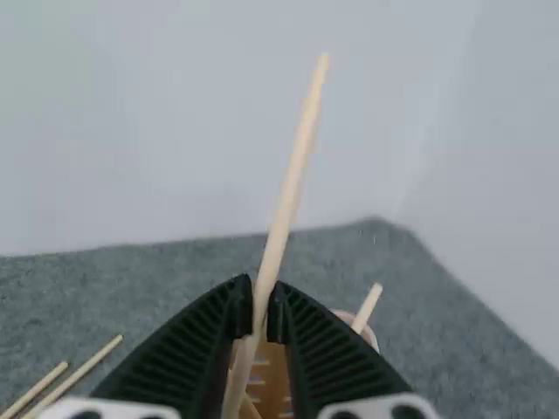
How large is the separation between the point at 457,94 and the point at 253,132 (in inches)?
9.70

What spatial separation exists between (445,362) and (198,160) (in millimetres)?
331

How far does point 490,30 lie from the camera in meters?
0.423

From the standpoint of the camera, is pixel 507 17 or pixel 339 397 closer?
pixel 339 397

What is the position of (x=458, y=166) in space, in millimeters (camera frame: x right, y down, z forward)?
(227, -47, 490)

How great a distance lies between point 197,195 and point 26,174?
17.8cm

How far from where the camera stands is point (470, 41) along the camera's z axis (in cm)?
44.7

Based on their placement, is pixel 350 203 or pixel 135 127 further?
pixel 350 203

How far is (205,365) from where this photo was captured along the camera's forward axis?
0.089m

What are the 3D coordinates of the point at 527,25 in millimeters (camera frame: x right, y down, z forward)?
(247, -176, 388)

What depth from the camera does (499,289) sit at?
1.526ft

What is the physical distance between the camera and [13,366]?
0.992 ft

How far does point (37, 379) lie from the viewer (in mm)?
296

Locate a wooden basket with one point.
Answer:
[266, 384]

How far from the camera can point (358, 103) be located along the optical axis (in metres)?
0.478

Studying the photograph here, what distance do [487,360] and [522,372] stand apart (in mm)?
33

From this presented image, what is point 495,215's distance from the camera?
0.457 meters
